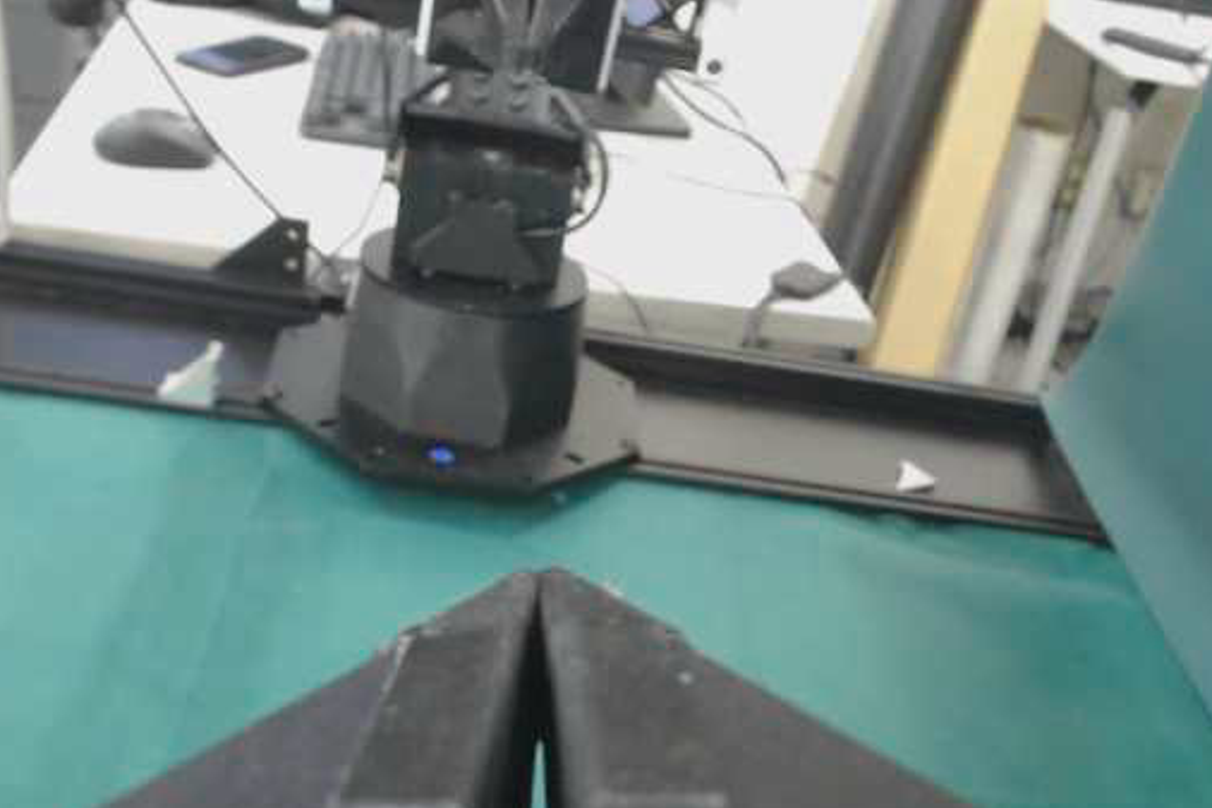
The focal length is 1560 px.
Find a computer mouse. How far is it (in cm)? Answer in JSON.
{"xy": [156, 135], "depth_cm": 111.4}
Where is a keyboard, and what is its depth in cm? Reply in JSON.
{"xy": [348, 80], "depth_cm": 137.9}
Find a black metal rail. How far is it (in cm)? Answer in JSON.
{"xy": [935, 475], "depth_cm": 86.6}
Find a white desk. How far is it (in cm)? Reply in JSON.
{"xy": [264, 140], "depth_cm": 120.5}
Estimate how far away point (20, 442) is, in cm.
71.9
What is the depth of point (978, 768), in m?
0.629
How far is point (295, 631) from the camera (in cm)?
62.5
